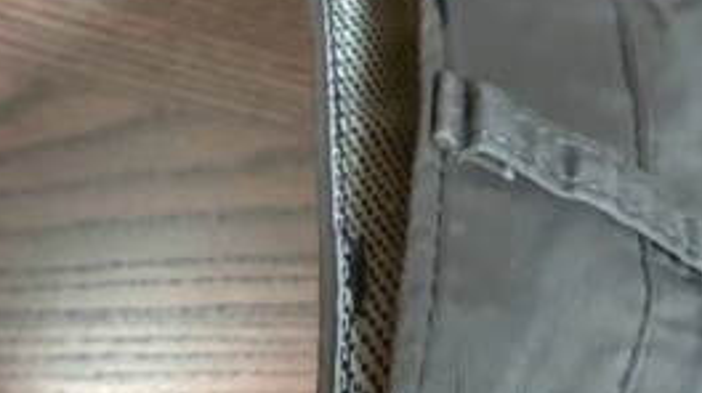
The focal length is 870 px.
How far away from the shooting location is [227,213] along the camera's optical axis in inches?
10.28

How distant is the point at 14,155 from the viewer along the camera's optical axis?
237 mm

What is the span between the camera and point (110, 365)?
26.6cm

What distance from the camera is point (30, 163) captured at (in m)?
0.24

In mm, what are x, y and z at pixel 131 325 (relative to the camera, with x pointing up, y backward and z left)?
(-40, -264, 68)

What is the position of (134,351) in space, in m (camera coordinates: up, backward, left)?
(-0.049, -0.267, 0.068)

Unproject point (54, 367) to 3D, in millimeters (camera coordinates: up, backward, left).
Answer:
(-53, -261, 91)

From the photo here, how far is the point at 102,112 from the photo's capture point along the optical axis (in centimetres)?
24.0

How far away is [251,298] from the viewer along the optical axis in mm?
273

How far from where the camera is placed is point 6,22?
0.23 m

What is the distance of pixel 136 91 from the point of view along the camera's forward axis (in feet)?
0.79

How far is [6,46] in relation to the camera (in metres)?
0.23
